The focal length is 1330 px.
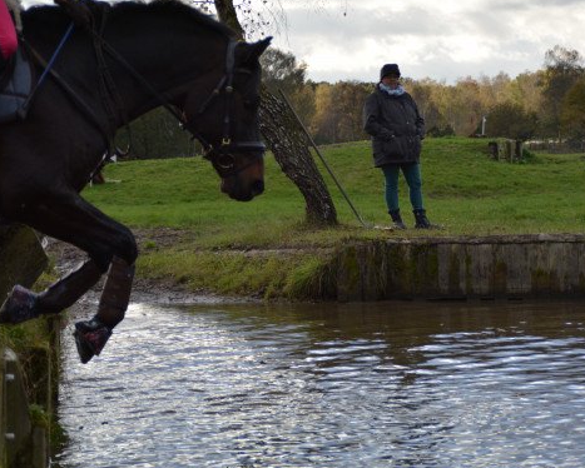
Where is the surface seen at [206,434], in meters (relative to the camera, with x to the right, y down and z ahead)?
(-0.53, 1.22, 8.10)

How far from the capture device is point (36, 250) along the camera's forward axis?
30.5 feet

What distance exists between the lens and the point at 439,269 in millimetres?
16172

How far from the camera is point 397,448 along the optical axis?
757 centimetres

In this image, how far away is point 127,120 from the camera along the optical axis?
776 cm

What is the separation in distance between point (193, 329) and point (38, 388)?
5768mm

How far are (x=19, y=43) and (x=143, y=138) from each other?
5927cm

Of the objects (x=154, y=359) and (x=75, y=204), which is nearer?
(x=75, y=204)

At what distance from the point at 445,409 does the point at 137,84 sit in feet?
9.54

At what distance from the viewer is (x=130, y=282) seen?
7712 mm

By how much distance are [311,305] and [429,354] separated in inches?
180

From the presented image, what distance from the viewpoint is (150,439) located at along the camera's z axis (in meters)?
8.02

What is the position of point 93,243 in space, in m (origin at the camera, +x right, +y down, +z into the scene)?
(-1.11, 0.05, 7.40)

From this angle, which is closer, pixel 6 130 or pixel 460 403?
pixel 6 130

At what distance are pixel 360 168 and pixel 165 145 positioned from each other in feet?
92.7

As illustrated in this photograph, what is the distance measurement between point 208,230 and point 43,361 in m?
15.2

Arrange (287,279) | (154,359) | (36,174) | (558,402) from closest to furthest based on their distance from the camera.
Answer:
(36,174)
(558,402)
(154,359)
(287,279)

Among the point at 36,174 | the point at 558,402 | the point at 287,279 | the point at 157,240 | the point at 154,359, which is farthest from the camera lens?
the point at 157,240

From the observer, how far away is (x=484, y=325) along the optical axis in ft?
43.6

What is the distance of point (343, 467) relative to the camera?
23.5 feet

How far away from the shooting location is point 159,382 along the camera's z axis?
10.1m

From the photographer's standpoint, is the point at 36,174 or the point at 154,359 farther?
the point at 154,359

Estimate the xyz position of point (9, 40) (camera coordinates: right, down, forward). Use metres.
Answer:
(-1.51, -1.03, 7.09)
